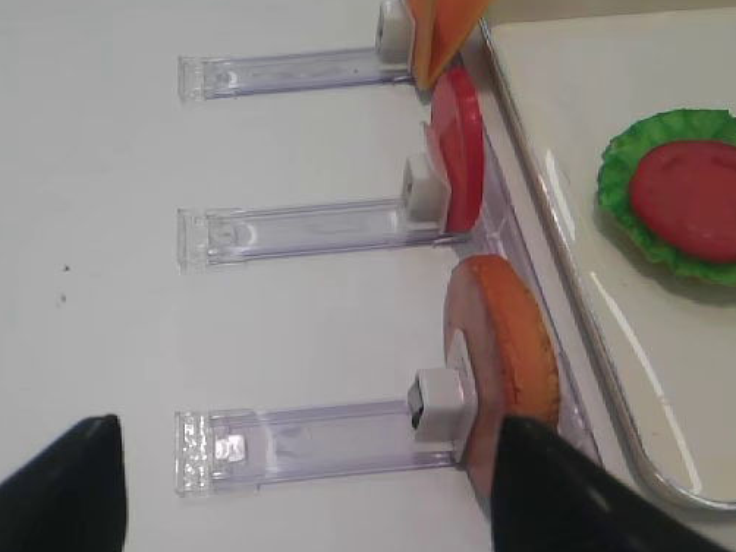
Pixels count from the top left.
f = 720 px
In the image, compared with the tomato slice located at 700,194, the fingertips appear lower.
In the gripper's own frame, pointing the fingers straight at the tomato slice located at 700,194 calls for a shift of 0.205 meters right and 0.025 meters down.
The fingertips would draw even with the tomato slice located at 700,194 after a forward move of 0.256 meters.
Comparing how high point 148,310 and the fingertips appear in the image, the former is higher.
